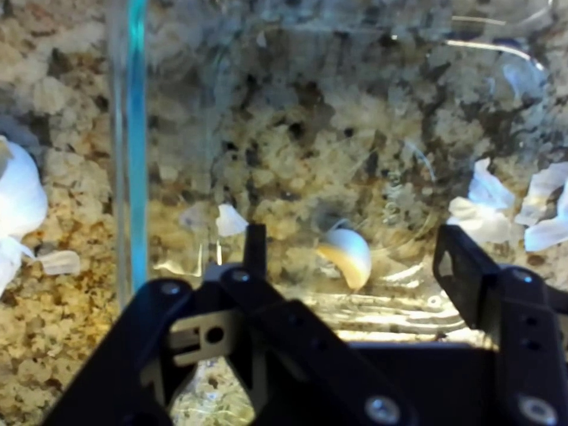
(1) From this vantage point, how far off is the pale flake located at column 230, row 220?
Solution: Approx. 177 mm.
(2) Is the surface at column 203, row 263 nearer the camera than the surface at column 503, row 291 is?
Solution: Nope.
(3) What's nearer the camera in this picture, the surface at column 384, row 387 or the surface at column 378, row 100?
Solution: The surface at column 384, row 387.
